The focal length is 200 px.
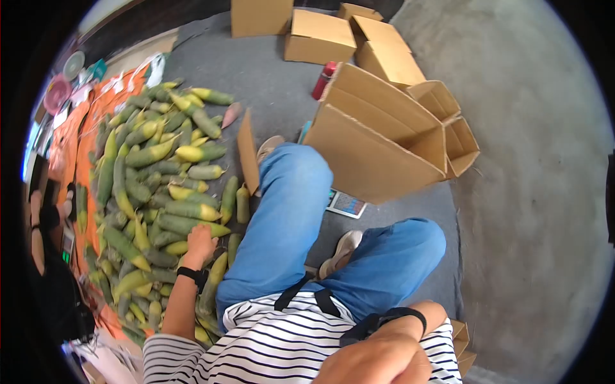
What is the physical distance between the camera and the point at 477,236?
30.91 inches

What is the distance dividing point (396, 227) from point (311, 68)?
0.900 metres

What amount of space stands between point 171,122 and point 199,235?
19.87 inches

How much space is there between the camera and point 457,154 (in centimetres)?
76.3

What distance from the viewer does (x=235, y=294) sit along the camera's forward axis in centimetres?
34.3

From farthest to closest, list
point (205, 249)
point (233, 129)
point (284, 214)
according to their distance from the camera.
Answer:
point (233, 129), point (205, 249), point (284, 214)

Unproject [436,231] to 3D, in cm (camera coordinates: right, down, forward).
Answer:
(24.0, 6.7, 35.7)

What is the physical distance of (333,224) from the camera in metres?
0.785

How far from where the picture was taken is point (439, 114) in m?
0.776

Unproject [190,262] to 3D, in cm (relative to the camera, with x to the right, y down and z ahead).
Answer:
(-29.8, 14.3, 36.0)

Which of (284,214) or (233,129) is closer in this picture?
(284,214)

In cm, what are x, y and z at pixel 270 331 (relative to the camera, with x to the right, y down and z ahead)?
(-7.3, 18.6, 22.7)

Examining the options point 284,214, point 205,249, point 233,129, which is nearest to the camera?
point 284,214

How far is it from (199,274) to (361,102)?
62.7 cm

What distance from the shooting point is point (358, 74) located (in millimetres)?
433

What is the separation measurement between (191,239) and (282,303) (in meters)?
0.290

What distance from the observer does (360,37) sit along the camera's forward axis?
2.704ft

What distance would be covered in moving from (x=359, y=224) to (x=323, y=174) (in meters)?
0.537

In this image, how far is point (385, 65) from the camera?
0.798 metres

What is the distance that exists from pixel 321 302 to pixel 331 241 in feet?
1.422

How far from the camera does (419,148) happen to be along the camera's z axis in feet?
1.854
